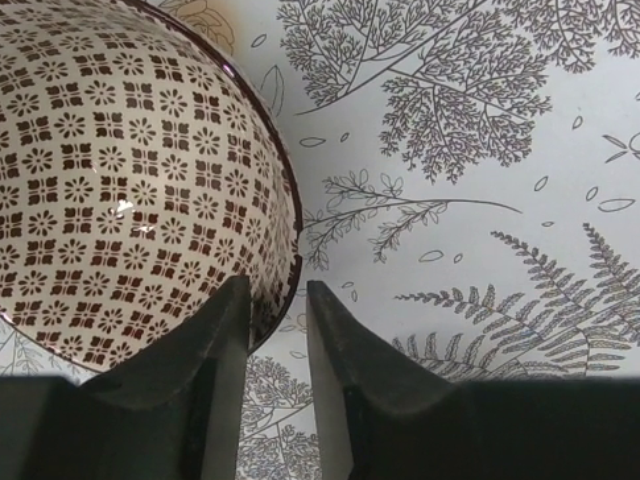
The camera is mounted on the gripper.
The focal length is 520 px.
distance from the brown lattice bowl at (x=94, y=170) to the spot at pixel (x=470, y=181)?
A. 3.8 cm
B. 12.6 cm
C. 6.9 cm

B. 12.6 cm

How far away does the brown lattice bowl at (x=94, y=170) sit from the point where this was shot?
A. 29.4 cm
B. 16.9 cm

B. 16.9 cm

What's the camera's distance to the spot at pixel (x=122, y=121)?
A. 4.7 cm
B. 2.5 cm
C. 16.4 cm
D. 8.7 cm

C. 16.4 cm

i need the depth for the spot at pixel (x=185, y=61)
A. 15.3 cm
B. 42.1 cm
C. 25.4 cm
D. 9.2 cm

A. 15.3 cm

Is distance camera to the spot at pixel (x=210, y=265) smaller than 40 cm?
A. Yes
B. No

A. Yes

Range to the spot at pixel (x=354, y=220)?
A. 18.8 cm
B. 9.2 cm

A. 18.8 cm

